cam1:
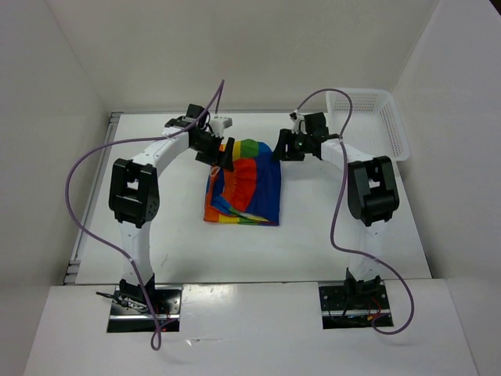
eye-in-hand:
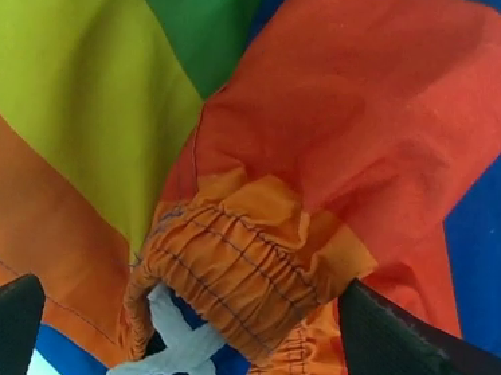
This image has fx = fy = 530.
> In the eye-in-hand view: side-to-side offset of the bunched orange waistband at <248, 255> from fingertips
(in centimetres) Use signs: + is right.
1.6
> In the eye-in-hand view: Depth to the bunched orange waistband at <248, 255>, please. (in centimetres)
13.0
